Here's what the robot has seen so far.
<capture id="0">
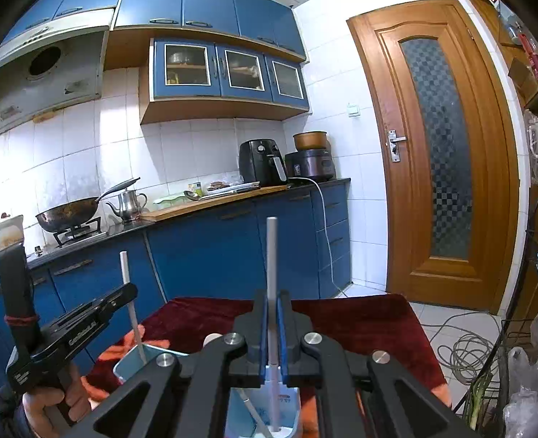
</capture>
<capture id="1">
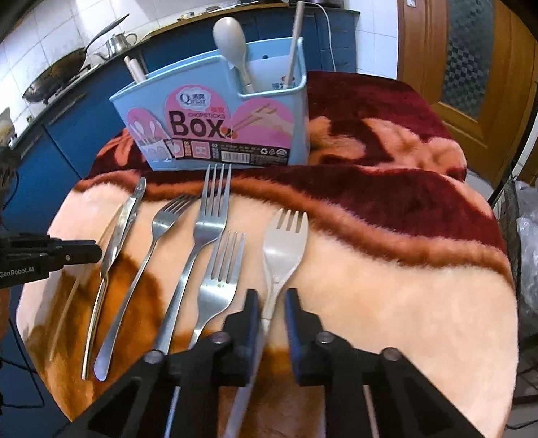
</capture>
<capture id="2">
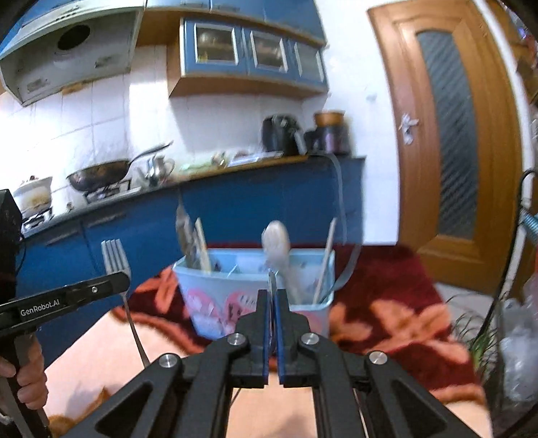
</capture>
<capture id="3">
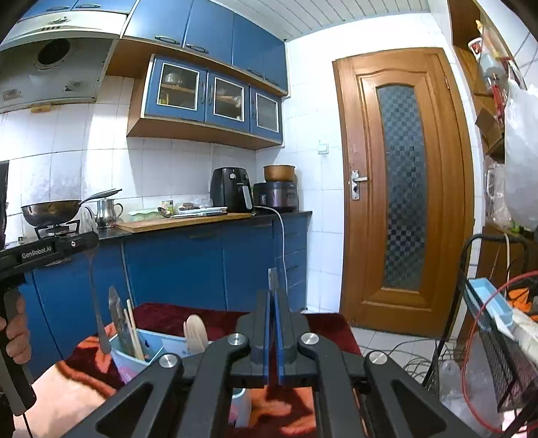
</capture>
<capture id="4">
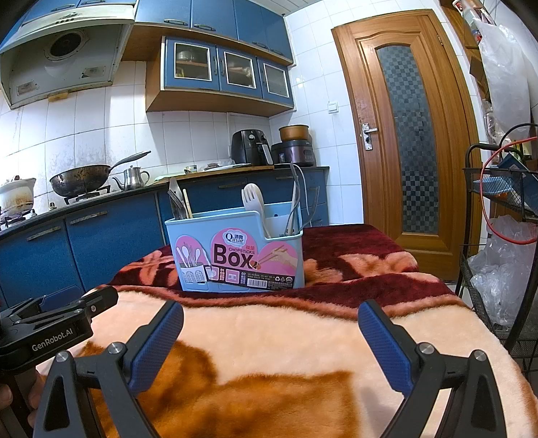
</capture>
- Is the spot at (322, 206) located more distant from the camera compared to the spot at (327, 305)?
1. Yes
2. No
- 1.
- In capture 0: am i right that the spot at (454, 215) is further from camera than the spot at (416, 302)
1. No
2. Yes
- 1.
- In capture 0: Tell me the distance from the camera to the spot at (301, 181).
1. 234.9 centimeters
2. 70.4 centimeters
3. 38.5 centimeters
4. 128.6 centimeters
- 4.
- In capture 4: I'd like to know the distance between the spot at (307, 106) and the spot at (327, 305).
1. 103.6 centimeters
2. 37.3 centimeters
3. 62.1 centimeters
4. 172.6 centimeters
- 4.
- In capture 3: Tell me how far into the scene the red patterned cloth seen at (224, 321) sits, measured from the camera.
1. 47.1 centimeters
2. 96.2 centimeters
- 1.
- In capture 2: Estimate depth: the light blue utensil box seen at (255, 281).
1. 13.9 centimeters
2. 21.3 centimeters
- 2.
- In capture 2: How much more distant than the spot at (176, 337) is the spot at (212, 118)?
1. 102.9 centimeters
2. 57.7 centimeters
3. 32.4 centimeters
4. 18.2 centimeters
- 1.
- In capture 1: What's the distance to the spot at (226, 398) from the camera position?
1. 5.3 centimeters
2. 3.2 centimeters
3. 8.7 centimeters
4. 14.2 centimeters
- 3.
